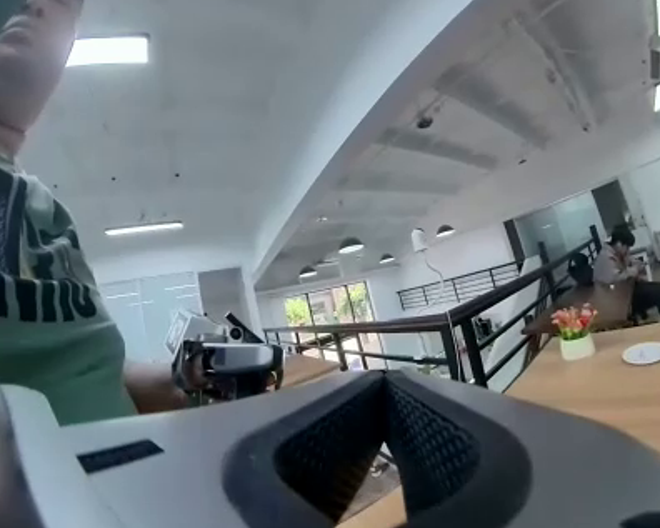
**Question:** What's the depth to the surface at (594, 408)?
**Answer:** Maybe 0.35 metres.

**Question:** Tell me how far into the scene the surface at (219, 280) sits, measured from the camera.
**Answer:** Maybe 5.11 metres.

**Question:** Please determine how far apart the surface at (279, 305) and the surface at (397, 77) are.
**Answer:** Looks like 6.37 metres.

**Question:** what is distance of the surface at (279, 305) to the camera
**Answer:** About 6.81 metres from the camera.

